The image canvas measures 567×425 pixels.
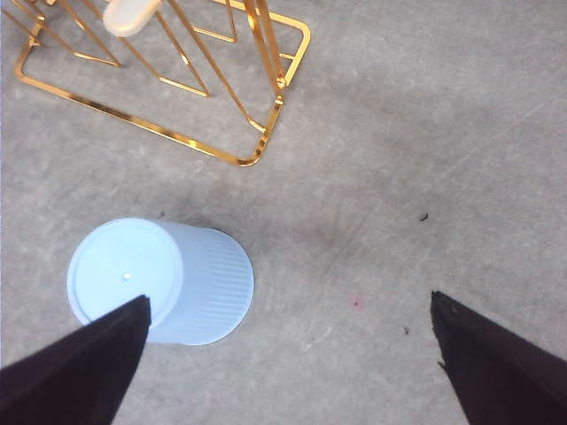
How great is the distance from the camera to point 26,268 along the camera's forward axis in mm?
306

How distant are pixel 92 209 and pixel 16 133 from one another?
0.10 metres

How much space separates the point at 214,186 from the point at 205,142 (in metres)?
0.04

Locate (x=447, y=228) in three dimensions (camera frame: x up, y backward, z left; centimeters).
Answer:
(-1.2, -28.6, -11.2)

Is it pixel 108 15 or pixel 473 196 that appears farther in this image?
pixel 473 196

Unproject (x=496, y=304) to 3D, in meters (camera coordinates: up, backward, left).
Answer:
(-0.063, -0.273, -0.139)

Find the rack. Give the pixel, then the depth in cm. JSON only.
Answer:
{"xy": [266, 133], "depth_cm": 31.2}

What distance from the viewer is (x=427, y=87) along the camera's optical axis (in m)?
0.31

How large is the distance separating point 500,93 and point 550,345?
18.3 cm

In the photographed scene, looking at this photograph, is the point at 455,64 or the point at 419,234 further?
the point at 455,64

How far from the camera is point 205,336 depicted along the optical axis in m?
0.25

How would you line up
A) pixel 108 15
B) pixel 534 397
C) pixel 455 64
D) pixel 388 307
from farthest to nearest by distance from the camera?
1. pixel 455 64
2. pixel 388 307
3. pixel 108 15
4. pixel 534 397

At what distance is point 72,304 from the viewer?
18.7 cm

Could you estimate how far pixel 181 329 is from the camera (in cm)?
21.0

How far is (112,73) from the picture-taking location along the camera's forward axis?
1.105ft

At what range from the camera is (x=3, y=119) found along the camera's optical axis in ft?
1.10

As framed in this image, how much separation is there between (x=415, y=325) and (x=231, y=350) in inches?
5.03

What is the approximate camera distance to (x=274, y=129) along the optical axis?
31.4cm
